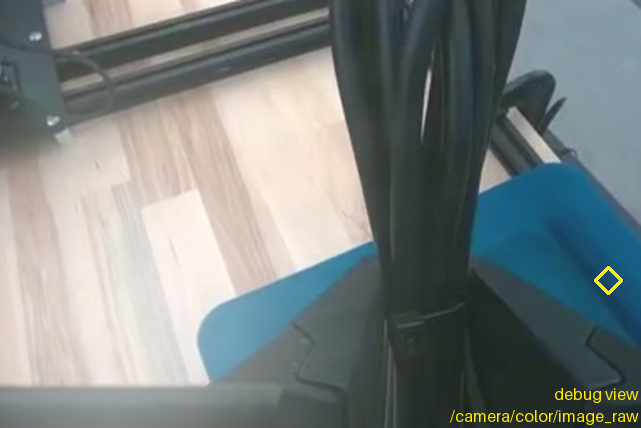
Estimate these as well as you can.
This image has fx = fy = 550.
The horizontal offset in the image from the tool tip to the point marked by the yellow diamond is 147 mm to the right.
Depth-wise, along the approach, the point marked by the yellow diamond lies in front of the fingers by 224 mm.
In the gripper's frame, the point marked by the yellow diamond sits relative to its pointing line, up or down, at 135 mm down.
